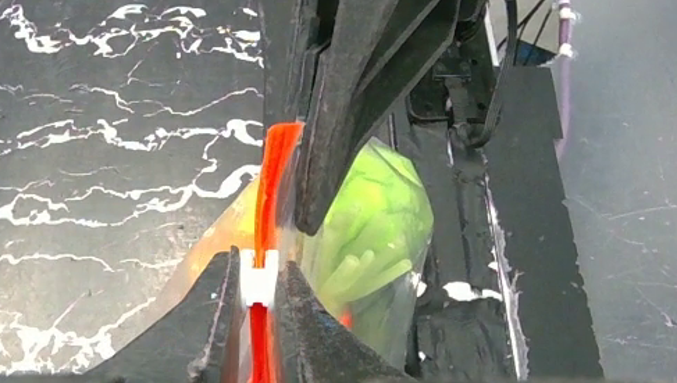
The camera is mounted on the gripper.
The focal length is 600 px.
Q1. Of point (x=295, y=181) and point (x=342, y=372), which is a longer way from the camera? Use a full sentence.
A1. Between point (x=342, y=372) and point (x=295, y=181), the one that lies farther from the camera is point (x=295, y=181).

Q2. I need the actual distance from point (x=540, y=369) to point (x=52, y=229), not the on-screen one. Answer in cm. Tell me briefly.
A2. Point (x=540, y=369) and point (x=52, y=229) are 34.4 cm apart.

Q3. What depth does the camera see point (x=616, y=89) at, in cm? Use a full sentence.
A3. From the viewpoint of this photo, point (x=616, y=89) is 49.5 cm away.

Q4. i need the depth for point (x=540, y=369)
Answer in cm. Tell me briefly.
A4. From the lens, point (x=540, y=369) is about 40.2 cm away.

Q5. What's the depth of point (x=52, y=229) in this frame, in cm? Tell me briefly.
A5. The camera's distance to point (x=52, y=229) comes out to 40.9 cm.

Q6. At what distance from the camera does point (x=434, y=40) appear, in cm? Tell me briefly.
A6. Point (x=434, y=40) lies at roughly 17.6 cm from the camera.

